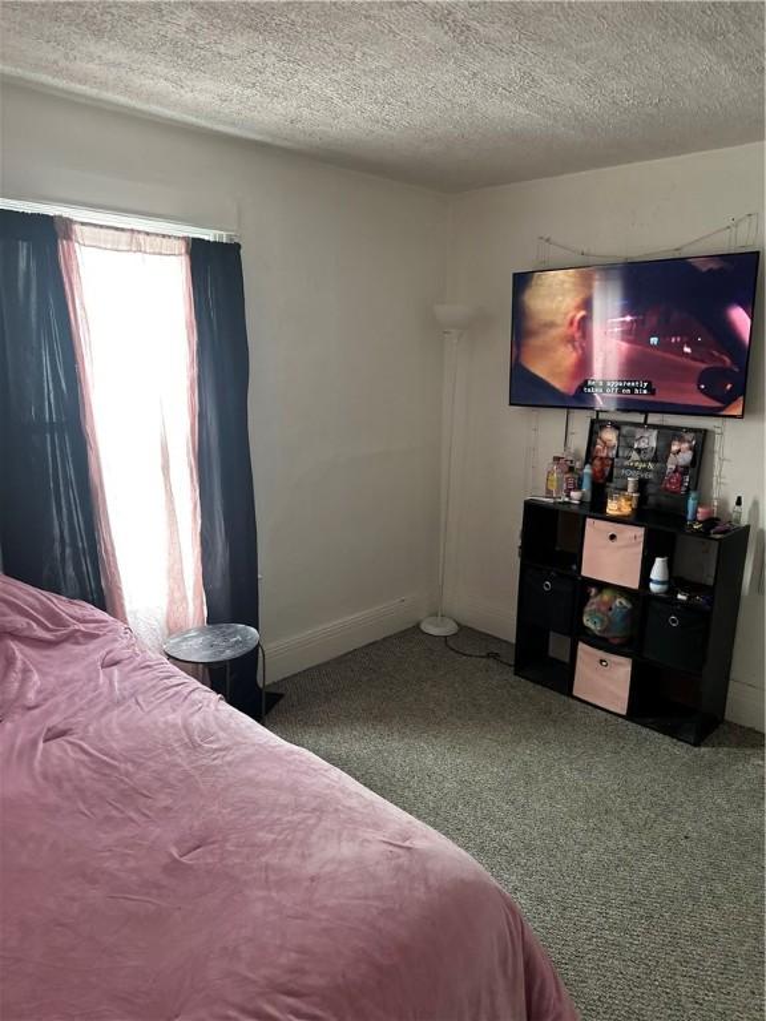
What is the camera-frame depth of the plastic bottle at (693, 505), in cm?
300.5
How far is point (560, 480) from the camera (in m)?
3.465
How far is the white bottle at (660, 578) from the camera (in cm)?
298.6
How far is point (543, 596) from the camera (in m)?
3.385
